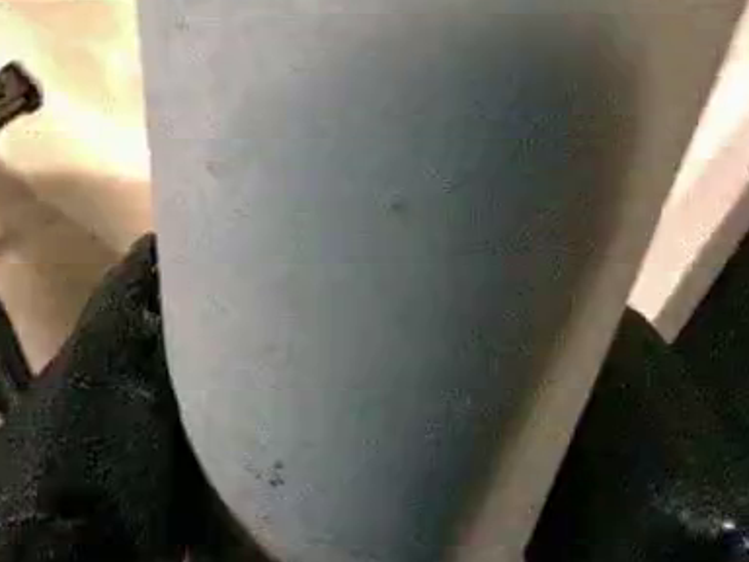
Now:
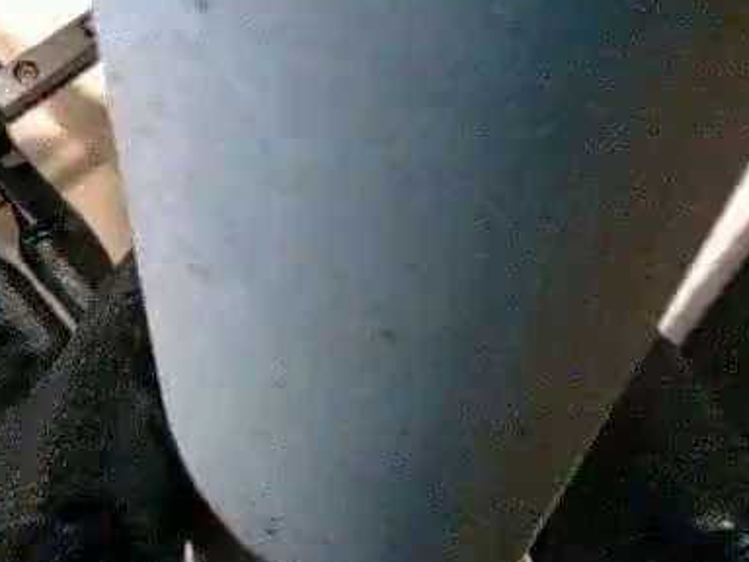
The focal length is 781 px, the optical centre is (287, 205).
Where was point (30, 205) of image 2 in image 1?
out of view
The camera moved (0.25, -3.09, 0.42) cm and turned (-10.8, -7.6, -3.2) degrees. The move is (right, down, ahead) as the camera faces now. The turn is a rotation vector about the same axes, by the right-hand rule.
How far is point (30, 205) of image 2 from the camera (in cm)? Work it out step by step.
Match in image 1: out of view, so can't triangulate
Estimated depth ~ 22.0 cm
